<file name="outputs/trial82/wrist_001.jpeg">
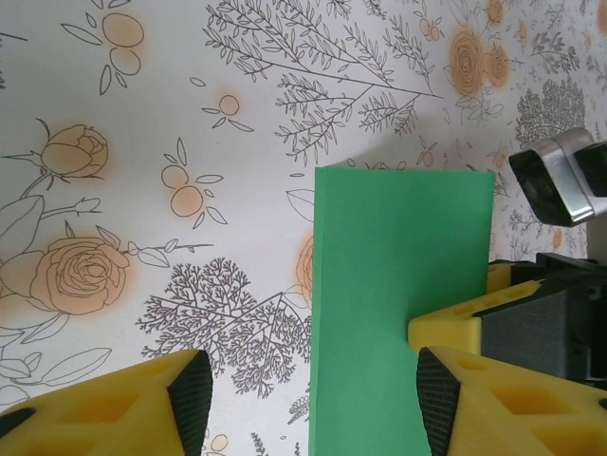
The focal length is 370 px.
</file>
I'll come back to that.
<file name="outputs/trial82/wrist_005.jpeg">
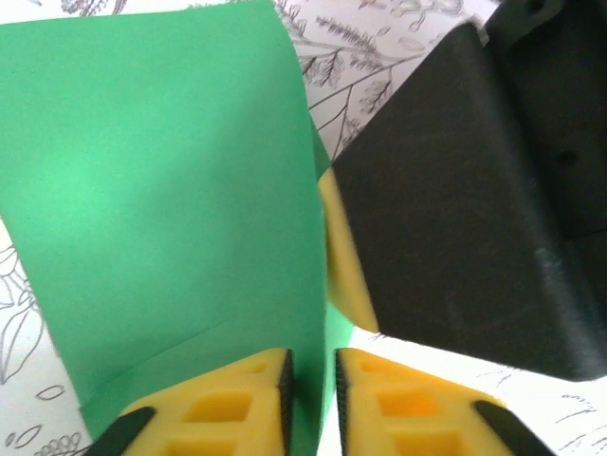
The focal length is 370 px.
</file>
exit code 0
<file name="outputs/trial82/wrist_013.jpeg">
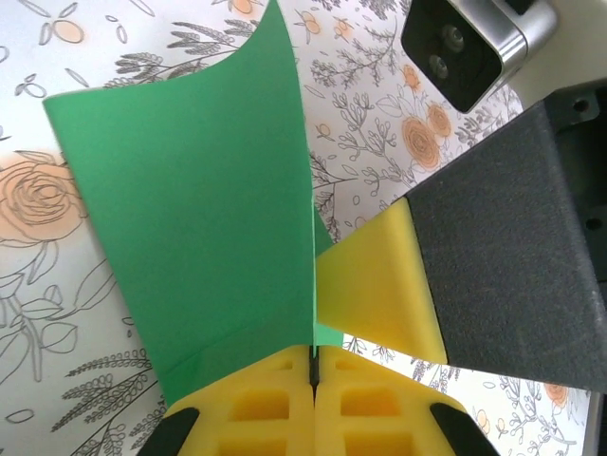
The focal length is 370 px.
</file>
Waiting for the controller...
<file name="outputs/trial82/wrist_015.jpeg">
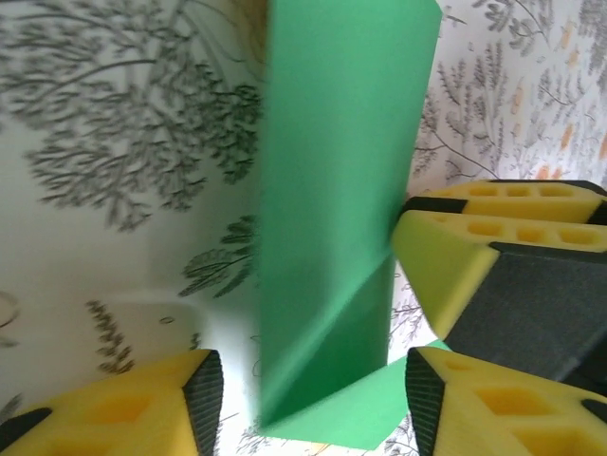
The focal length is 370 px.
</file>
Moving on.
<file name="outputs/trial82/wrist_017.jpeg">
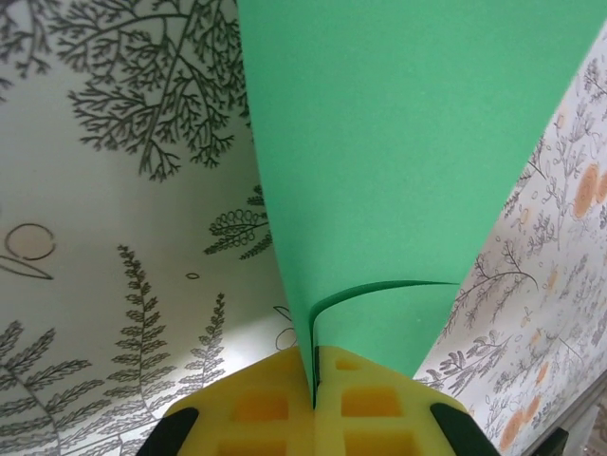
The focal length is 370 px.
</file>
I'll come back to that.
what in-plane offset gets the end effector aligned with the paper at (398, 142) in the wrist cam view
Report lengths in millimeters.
right 23, up 49
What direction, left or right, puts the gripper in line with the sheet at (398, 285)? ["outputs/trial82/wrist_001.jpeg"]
right
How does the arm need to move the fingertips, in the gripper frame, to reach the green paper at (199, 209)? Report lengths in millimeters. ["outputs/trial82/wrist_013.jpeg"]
left 42, up 19, forward 56
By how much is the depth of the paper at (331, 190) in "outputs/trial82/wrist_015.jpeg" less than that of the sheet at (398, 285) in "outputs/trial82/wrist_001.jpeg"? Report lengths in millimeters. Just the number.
69
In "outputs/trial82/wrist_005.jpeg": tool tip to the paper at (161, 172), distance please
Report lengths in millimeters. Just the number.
69
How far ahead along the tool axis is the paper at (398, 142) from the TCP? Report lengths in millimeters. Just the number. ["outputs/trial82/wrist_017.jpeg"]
32
